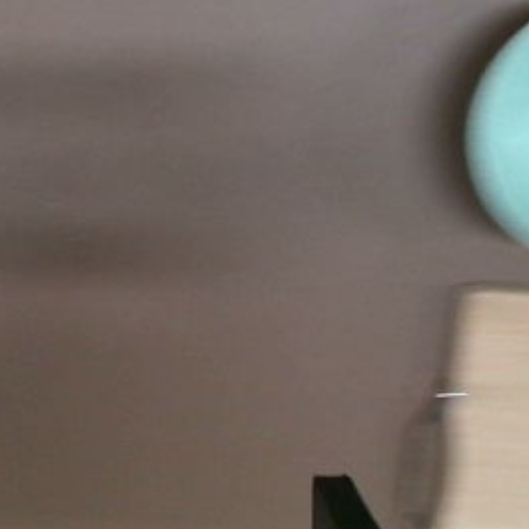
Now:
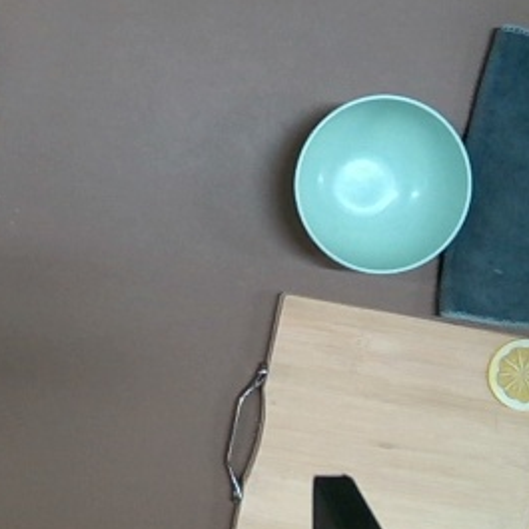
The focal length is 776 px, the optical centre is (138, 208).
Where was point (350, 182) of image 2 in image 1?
out of view
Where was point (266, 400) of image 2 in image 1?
[452, 431]
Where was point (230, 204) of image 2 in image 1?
[377, 175]
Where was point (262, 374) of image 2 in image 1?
[442, 397]
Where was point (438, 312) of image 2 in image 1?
out of view
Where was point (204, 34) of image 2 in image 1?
out of view
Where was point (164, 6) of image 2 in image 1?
out of view
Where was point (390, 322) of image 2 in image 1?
out of view
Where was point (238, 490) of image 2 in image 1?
out of view
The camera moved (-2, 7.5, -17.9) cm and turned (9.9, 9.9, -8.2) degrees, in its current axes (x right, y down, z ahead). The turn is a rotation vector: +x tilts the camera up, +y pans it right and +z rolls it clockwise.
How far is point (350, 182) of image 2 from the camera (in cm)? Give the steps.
Match in image 1: out of view, so can't triangulate
Estimated depth ≈ 61.5 cm
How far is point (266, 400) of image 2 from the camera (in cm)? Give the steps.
Match in image 1: (452, 431)
Lens distortion: small
Without the rotation = (452, 431) rotated by (-9.9, -9.9, 8.2) degrees = (277, 604)
Disparity in y = 604 − 400 = 204 px
Pixels from centre = 604 − 208 = 396 px
Depth = (focal length × move down − pixels from centre × move ahead) ÷ disparity = (776 × 7.5 − 396 × (-17.9)) ÷ 204 = (5820 − (-7088.4)) ÷ 204 = 12908.4 ÷ 204 = 63.3 cm
